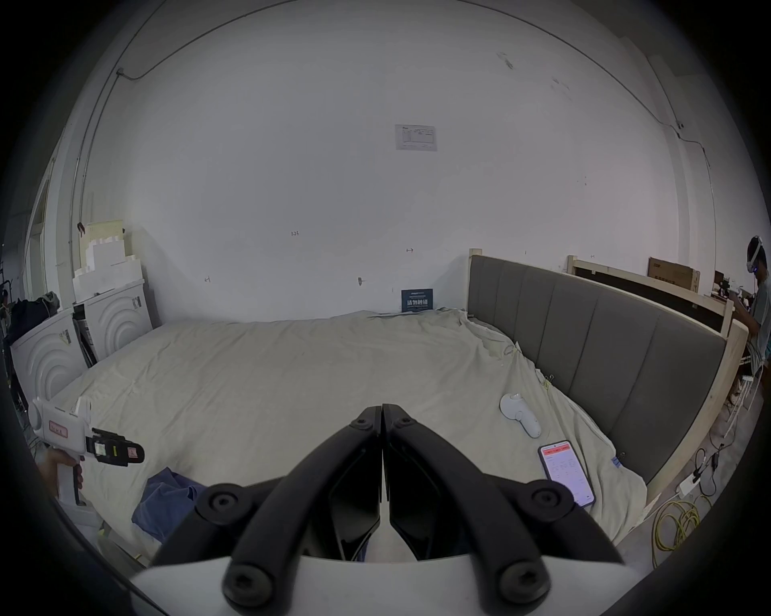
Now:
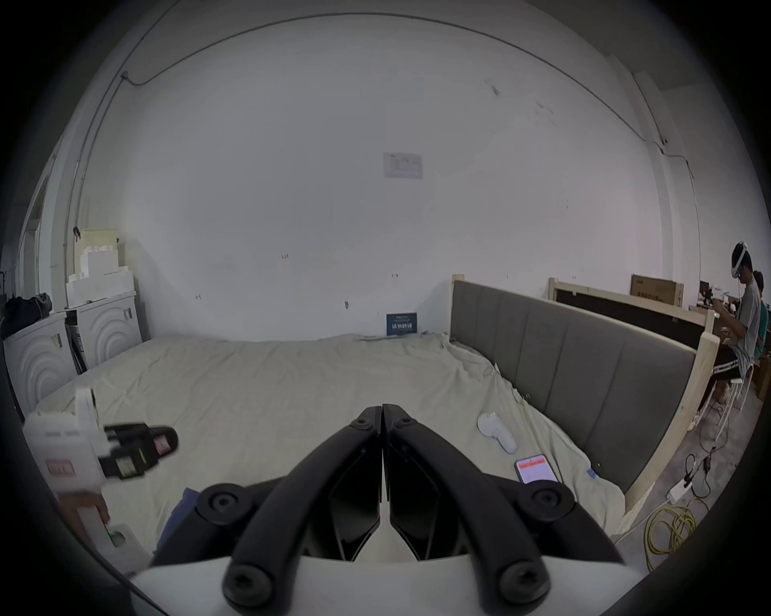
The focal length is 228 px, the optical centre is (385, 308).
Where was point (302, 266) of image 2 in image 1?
[313, 242]
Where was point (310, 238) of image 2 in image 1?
[320, 214]
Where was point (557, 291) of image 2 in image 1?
[575, 270]
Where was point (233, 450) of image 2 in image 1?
[242, 436]
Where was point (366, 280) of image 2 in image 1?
[379, 255]
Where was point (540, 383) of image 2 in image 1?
[565, 364]
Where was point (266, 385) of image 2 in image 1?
[277, 365]
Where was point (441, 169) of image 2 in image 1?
[455, 140]
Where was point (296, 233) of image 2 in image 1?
[306, 209]
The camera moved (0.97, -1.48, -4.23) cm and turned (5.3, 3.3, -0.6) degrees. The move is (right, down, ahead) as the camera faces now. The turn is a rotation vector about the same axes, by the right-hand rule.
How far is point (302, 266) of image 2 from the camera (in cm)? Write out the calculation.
In image 1: (313, 242)
Lens distortion: small
Without the rotation = (313, 242) rotated by (-5.3, -3.3, 0.6) degrees = (301, 262)
Parallax in y = 262 − 266 = -4 px, too small to triangulate
Estimated depth ≈ 118.3 cm
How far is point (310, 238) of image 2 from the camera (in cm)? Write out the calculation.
In image 1: (320, 214)
Lens distortion: too large to triangulate
Estimated depth ≈ 115.9 cm
